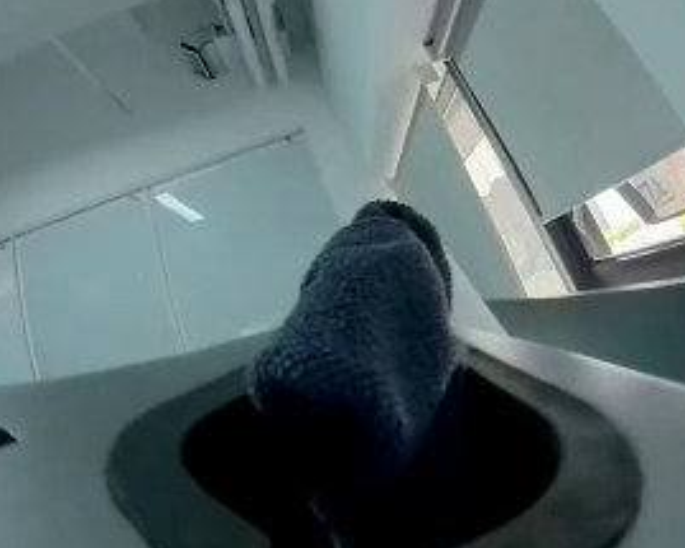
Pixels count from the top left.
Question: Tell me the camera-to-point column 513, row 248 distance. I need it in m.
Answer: 1.23m

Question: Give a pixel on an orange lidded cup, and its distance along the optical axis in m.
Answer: I can't tell, because I don't see any orange lidded cup.

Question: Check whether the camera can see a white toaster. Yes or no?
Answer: no

